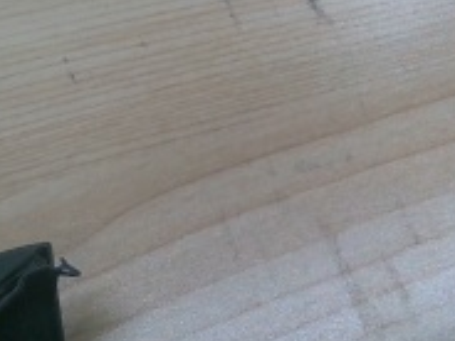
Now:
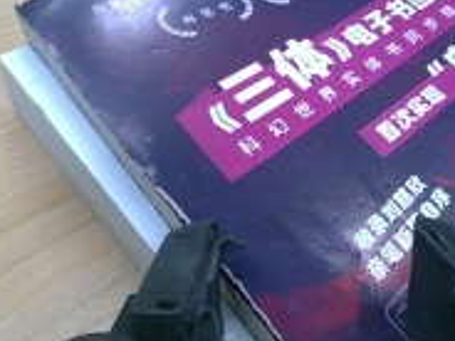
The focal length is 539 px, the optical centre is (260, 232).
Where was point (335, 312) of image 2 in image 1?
out of view
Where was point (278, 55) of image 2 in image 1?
out of view
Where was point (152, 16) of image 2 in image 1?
out of view
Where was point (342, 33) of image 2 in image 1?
out of view
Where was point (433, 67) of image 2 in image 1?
out of view
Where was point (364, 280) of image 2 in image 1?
out of view
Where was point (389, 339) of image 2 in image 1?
moved
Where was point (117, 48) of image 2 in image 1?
out of view
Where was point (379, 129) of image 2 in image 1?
out of view
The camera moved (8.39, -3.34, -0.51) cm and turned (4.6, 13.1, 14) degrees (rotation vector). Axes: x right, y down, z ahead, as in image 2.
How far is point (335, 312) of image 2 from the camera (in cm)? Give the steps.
Match in image 1: out of view, so can't triangulate
Estimated depth ≈ 9.3 cm
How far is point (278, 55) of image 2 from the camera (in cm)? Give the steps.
Match in image 1: out of view, so can't triangulate
Estimated depth ≈ 13.8 cm
